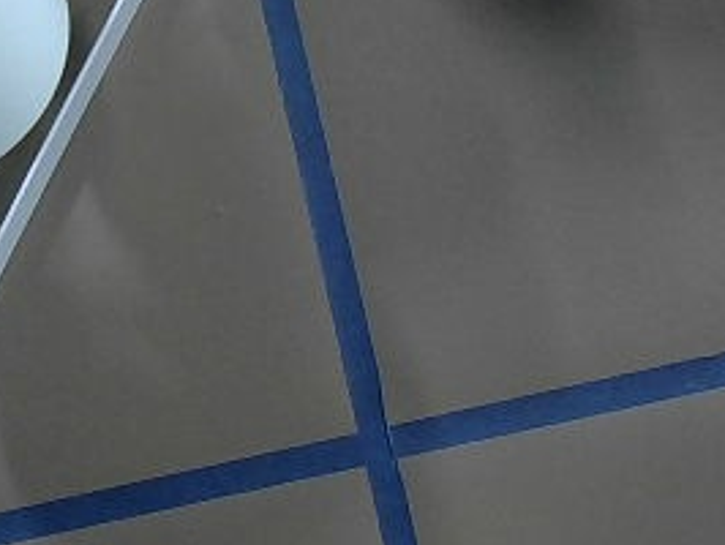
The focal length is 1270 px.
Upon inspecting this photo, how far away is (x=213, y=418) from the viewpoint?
1.225 ft

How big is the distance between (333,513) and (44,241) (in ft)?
0.388

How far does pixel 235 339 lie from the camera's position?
1.226 feet

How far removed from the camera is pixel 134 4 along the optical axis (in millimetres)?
380

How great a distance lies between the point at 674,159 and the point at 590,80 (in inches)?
1.32

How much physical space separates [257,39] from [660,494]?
17.7 centimetres

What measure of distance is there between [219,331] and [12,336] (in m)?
0.063

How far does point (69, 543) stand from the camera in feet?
1.232

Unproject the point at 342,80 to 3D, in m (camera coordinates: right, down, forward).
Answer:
(-0.006, -0.057, 0.374)

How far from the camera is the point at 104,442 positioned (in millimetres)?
376

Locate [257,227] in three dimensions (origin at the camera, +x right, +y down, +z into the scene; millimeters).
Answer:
(-31, -13, 375)

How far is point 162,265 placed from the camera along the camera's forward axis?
1.236ft

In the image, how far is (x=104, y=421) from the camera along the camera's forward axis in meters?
0.376

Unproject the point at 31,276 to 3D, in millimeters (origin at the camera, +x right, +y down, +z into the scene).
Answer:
(-99, 1, 381)

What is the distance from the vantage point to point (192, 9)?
0.380 metres

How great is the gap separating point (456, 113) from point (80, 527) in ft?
0.540

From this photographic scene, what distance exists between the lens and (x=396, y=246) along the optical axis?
371 millimetres

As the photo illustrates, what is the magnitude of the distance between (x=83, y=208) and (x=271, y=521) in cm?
10.8
